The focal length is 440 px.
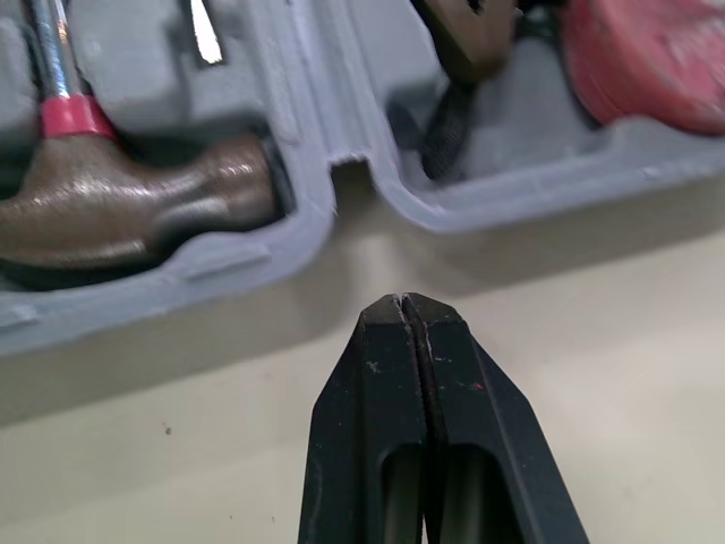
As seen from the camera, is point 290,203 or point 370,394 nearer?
point 370,394

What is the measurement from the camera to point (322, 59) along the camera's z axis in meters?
0.09

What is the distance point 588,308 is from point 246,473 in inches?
3.29

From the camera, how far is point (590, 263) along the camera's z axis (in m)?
0.10

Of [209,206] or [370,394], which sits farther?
[209,206]

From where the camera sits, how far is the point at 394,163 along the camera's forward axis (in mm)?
86

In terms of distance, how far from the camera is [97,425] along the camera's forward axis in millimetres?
92

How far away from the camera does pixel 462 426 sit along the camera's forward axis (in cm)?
5.8

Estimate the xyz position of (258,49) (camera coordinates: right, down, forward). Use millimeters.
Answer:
(-21, -45, 88)

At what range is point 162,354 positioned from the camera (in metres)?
0.09

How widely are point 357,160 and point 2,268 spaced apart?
72 mm

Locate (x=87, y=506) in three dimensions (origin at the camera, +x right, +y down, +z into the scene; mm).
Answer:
(-58, 49, 91)

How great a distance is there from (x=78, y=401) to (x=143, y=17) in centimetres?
8.1

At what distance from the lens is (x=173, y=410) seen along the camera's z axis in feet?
0.31

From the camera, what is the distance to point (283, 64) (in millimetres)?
87

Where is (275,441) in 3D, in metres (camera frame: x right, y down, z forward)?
(-0.019, 0.036, 0.093)

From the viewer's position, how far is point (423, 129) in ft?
0.30

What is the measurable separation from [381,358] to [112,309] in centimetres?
5.0

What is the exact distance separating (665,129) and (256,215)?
0.280ft

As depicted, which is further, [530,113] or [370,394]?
[530,113]

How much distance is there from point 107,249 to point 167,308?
0.02 meters
